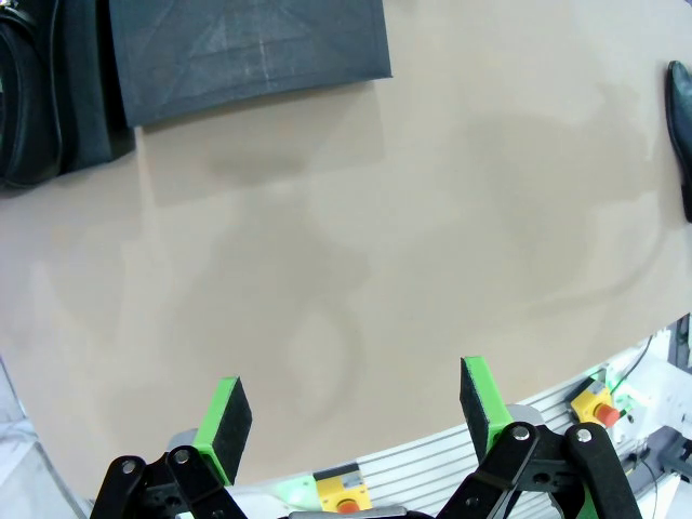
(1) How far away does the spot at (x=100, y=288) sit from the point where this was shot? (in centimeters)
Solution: Roughly 32.7 centimeters from the viewpoint.
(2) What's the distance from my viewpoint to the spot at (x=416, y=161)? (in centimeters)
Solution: I'd say 36.9 centimeters.
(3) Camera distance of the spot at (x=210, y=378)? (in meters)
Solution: Maybe 0.364 meters.
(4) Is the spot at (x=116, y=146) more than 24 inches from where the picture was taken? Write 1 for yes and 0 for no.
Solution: 0
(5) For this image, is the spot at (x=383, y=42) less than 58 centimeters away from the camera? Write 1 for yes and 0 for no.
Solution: 1
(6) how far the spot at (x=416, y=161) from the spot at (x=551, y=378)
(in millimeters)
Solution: Around 331 millimeters.
